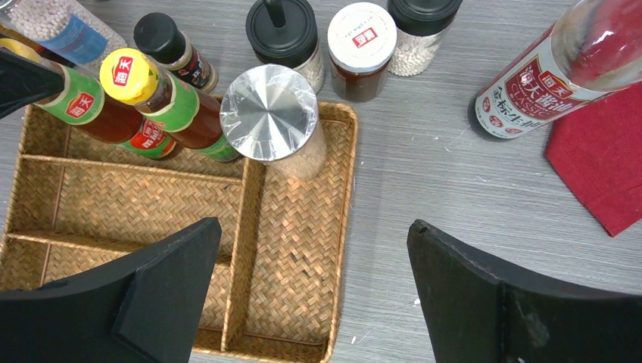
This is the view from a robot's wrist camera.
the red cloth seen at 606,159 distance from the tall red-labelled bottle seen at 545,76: 18.4 centimetres
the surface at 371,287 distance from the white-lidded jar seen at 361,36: 25.5 centimetres
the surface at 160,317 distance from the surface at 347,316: 29.5 centimetres
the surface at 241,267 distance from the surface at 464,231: 24.1 centimetres
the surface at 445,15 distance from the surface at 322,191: 20.7 centimetres
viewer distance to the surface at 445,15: 27.1 centimetres
